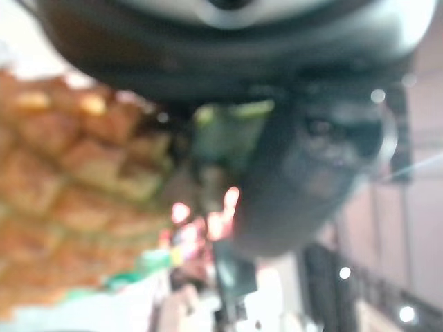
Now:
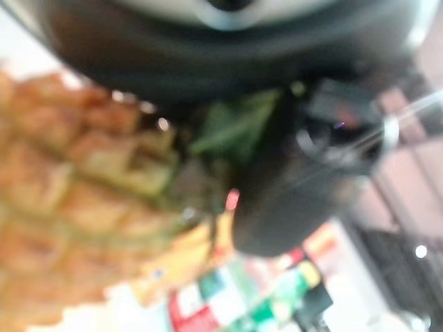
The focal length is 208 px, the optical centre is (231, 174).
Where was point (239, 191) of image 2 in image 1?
on the gripper
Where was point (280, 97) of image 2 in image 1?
on the gripper
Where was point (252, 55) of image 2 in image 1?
moved
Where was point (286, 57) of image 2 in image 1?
on the gripper
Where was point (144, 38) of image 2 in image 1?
on the gripper
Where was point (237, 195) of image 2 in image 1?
on the gripper
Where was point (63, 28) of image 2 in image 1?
on the gripper
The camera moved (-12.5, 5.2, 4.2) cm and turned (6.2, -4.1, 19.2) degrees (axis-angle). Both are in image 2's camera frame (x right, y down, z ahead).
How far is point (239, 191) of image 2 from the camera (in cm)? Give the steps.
In image 1: it moves with the camera, so can't triangulate
Depth ≈ 7.7 cm
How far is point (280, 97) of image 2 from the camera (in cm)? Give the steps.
In image 1: it moves with the camera, so can't triangulate
Depth ≈ 6.1 cm
